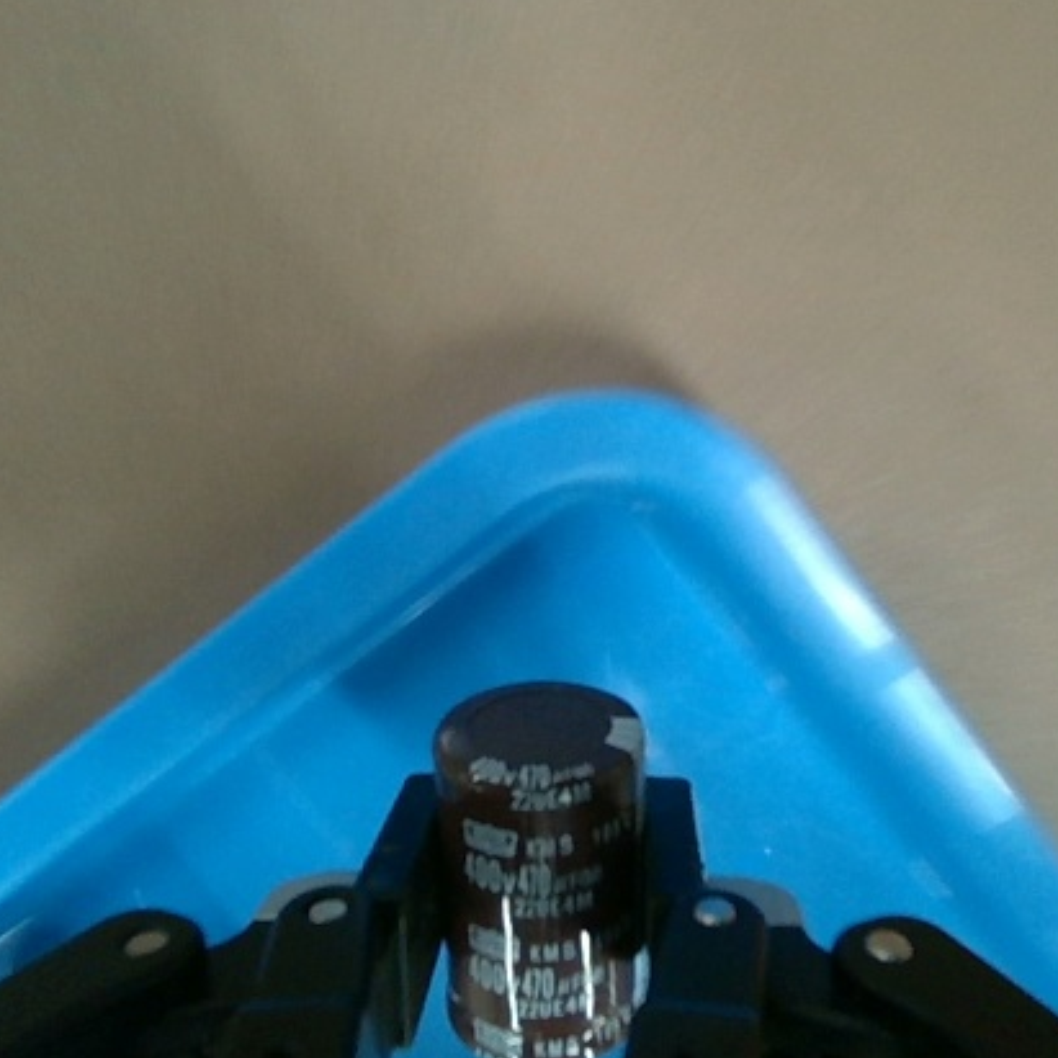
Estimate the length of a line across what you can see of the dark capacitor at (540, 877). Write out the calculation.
True span: about 2.7 cm
Endpoints: (447, 882), (642, 873)
Span in the image = sqrt((642 - 447)^2 + (882 - 873)^2) = 195 px
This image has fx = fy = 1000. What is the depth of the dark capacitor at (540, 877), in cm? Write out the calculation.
Distance = focal length * true span / span in the image = 1000 * 2.7 / 195 = 13.8 cm
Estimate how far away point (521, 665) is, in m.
0.189
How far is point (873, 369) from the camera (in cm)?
18.3
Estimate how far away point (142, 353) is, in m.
0.177
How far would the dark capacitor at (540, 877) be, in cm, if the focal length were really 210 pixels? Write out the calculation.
Distance = focal length * true span / span in the image = 210 * 2.7 / 195 = 2.9 cm
